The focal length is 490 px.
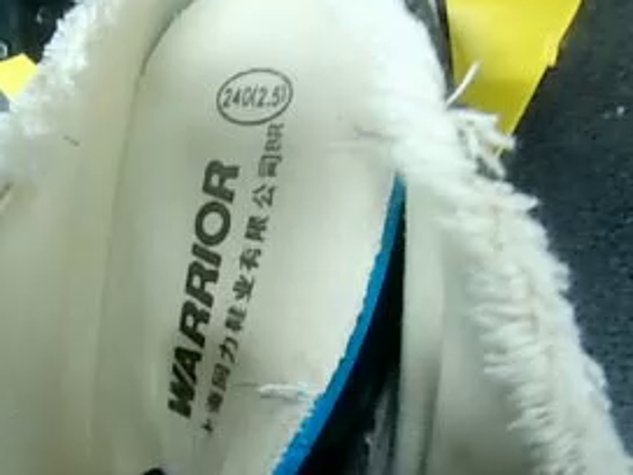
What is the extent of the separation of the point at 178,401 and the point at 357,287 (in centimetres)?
4.2

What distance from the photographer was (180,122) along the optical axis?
98mm

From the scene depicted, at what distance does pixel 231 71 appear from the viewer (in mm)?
97

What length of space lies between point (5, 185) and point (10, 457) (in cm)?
5.2

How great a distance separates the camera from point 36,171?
0.262 feet

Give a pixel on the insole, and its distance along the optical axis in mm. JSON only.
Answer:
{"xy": [187, 220], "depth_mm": 95}

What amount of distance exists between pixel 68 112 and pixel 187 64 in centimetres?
2.9

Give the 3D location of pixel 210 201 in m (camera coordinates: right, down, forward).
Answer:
(-0.020, -0.007, 0.094)

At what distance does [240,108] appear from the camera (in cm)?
9.5

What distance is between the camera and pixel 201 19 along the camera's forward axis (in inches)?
3.95

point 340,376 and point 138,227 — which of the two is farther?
point 138,227

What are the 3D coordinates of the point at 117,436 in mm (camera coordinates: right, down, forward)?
(-41, 42, 92)

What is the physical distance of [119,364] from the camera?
0.09 meters

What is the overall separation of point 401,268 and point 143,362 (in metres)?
0.06

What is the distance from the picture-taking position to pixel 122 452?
92 millimetres

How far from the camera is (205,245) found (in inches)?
3.67

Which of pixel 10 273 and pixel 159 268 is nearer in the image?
pixel 10 273
